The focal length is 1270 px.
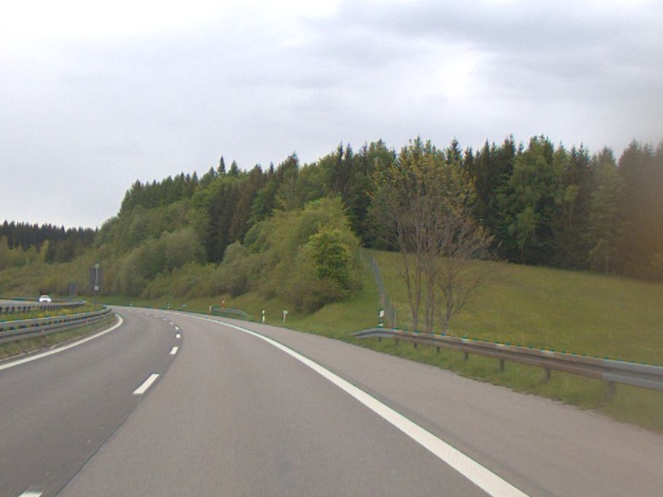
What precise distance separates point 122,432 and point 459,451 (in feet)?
13.8

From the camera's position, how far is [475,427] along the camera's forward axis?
16354 millimetres

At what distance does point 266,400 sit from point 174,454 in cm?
755

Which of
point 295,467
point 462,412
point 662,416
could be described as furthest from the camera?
point 462,412

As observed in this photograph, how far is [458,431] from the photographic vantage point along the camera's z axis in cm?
1559

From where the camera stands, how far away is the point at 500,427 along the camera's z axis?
1633cm

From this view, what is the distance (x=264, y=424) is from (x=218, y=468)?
181 inches

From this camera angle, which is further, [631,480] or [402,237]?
[402,237]

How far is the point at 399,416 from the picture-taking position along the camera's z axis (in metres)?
17.8

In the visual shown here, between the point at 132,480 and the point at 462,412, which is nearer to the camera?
the point at 132,480

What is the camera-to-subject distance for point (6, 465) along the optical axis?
39.3 ft

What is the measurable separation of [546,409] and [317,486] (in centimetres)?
922

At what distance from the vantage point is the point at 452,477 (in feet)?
37.6

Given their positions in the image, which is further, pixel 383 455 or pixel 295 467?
pixel 383 455

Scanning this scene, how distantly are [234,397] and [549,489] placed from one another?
10.8m

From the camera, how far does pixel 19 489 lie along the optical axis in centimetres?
1039

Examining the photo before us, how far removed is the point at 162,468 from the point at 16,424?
190 inches

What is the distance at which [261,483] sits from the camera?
10918 mm

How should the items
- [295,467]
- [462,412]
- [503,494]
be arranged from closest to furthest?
[503,494], [295,467], [462,412]

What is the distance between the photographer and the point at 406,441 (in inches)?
572

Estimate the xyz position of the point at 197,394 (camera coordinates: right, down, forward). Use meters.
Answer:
(-2.31, 2.40, 21.94)

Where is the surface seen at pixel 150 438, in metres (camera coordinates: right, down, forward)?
(-2.09, 2.09, 14.62)

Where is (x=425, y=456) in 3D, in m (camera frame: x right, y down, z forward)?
(0.95, 2.03, 13.03)
